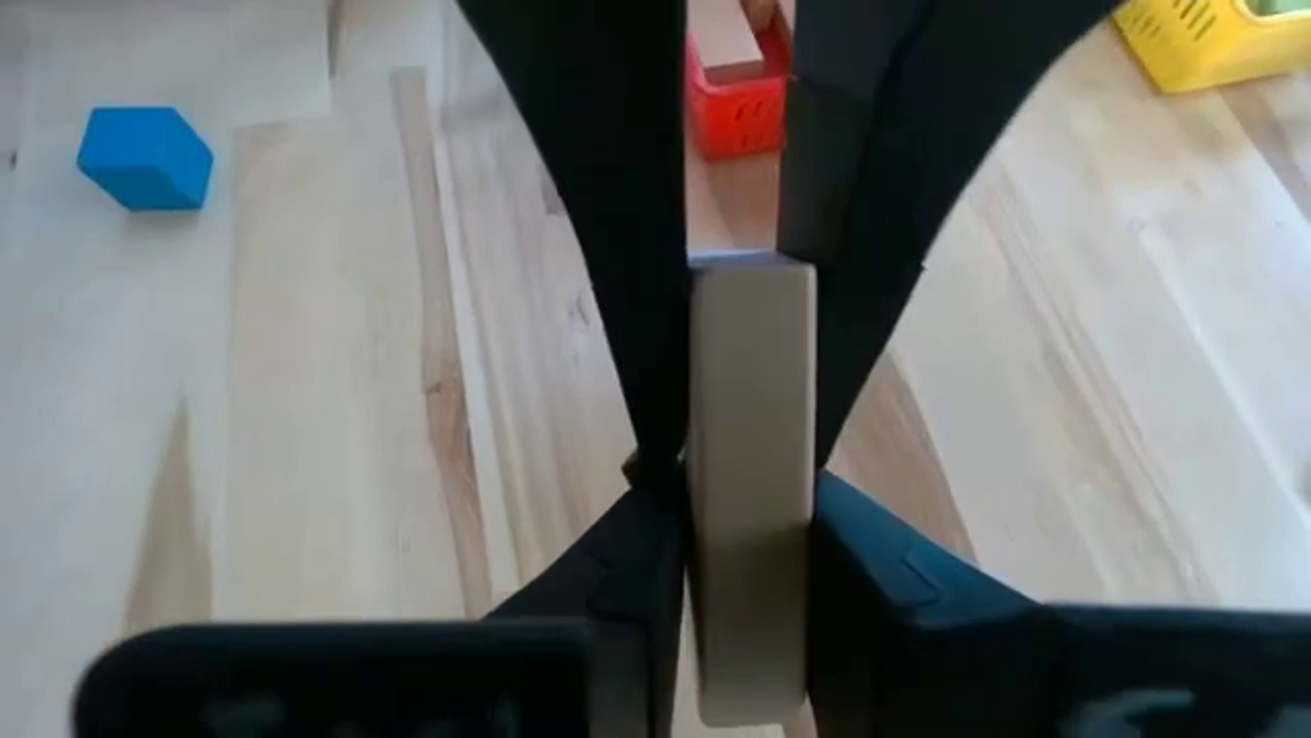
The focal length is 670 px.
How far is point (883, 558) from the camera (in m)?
0.071
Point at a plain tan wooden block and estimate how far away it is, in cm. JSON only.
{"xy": [752, 288], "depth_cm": 7.8}
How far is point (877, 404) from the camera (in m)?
0.271
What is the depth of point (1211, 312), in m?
0.297
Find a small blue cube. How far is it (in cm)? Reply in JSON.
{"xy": [144, 156], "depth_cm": 26.0}
